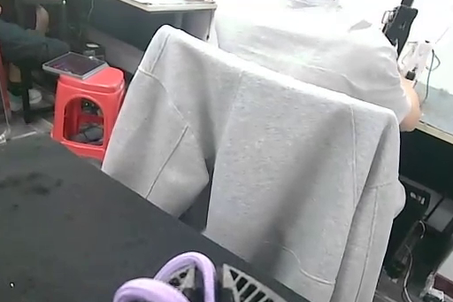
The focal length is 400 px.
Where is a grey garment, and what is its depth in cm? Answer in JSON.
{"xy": [296, 156], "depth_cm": 61.4}
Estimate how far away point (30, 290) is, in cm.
49.1
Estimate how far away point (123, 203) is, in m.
0.649
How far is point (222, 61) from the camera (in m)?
0.612
